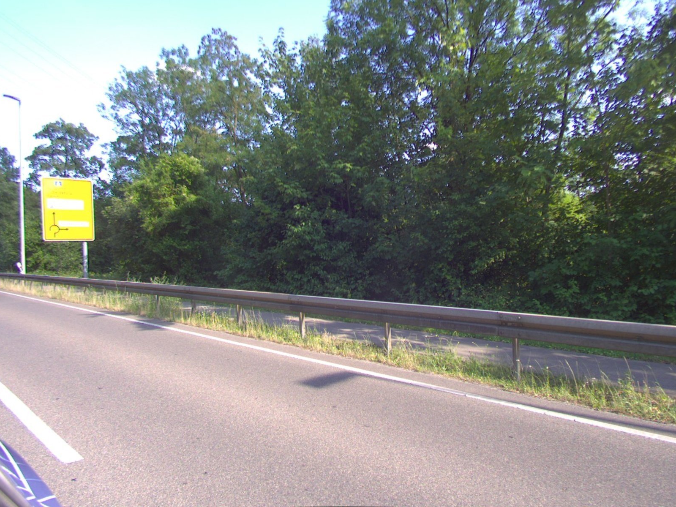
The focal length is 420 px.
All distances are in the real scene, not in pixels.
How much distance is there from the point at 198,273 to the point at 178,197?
3.42 metres

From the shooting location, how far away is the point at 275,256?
48.6ft

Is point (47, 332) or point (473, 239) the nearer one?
point (47, 332)

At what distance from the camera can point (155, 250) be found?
62.0 ft

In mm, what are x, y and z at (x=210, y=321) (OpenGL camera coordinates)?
(-2879, -1485, -9555)

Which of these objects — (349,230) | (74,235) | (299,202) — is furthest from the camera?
(74,235)

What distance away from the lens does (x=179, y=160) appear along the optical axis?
18.1 meters

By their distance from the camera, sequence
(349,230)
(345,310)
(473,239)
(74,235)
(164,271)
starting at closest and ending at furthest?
1. (345,310)
2. (473,239)
3. (349,230)
4. (164,271)
5. (74,235)

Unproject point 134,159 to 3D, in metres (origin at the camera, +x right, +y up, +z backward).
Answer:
(-19.71, 8.91, -41.19)

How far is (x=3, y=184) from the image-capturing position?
66667mm

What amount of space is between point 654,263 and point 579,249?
1454mm

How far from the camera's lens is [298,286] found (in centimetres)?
1314

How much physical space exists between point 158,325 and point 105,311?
409cm

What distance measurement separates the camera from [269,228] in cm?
1410

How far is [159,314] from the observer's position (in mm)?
11047

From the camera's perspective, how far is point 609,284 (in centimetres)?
768

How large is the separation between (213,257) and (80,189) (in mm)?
10410

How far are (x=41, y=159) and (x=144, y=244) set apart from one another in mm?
32686

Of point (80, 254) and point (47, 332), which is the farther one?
point (80, 254)

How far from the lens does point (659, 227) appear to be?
7211 millimetres

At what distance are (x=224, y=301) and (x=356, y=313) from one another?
3766 millimetres

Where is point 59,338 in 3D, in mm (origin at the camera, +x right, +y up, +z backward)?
(-5261, -1553, -8079)

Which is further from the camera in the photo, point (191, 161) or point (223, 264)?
point (223, 264)
